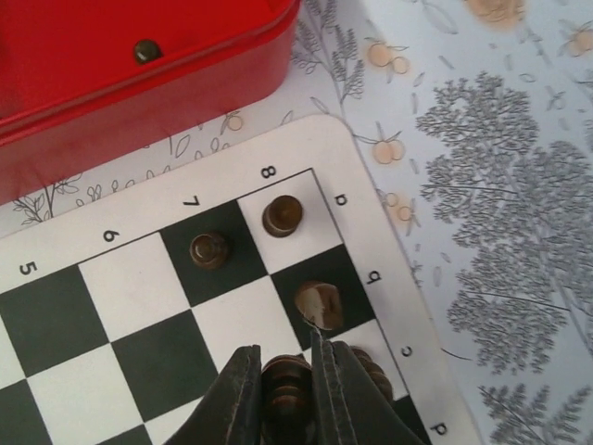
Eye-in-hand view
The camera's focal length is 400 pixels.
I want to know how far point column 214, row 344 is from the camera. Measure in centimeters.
I'd say 17.1 centimeters.
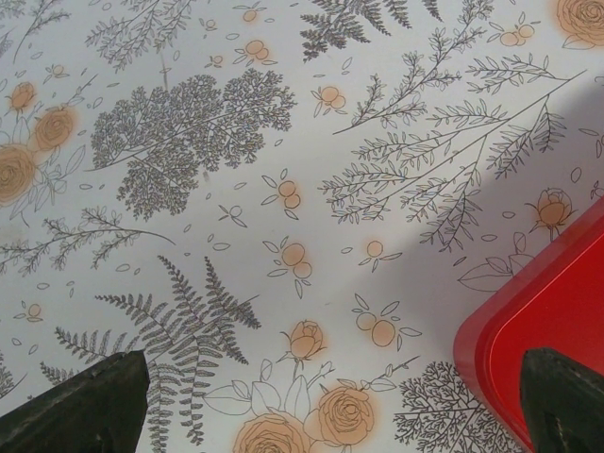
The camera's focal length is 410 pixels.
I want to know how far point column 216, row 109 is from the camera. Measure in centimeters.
I'd say 24.9 centimeters.
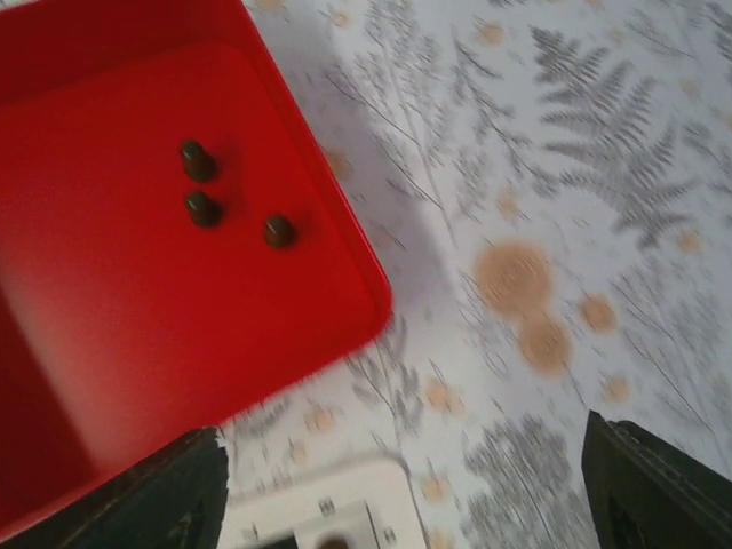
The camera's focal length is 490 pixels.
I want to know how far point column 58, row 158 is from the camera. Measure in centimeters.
I'd say 25.2 centimeters.
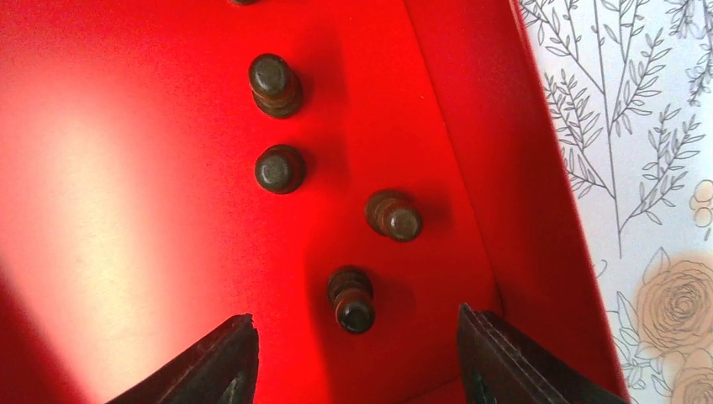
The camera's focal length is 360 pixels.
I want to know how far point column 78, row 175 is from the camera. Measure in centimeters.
I'd say 11.3 centimeters.
